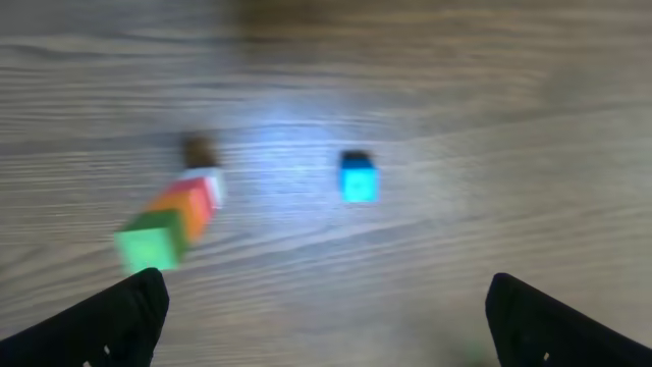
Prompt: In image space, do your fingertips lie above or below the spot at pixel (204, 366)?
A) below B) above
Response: B) above

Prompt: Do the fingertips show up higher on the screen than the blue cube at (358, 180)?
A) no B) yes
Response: A) no

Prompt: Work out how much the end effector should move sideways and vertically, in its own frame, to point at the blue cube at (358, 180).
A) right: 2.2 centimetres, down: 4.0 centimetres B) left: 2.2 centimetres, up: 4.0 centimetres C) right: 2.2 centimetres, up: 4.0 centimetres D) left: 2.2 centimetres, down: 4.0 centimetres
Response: A) right: 2.2 centimetres, down: 4.0 centimetres

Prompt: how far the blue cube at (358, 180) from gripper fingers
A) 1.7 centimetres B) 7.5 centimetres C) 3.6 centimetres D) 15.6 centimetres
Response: D) 15.6 centimetres

